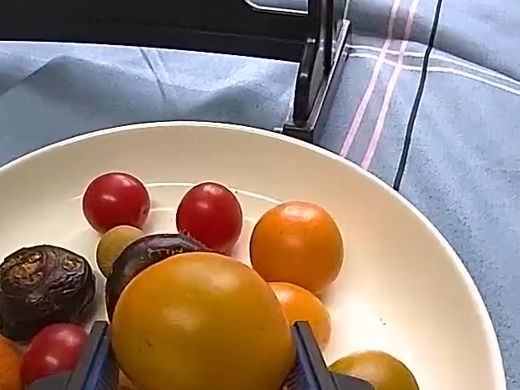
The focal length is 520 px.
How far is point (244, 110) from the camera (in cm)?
31.1
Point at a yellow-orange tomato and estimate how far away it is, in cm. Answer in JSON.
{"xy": [200, 342], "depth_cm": 10.0}
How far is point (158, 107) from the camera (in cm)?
32.9
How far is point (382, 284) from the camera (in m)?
0.20
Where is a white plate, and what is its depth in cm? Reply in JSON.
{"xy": [451, 296], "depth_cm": 17.3}
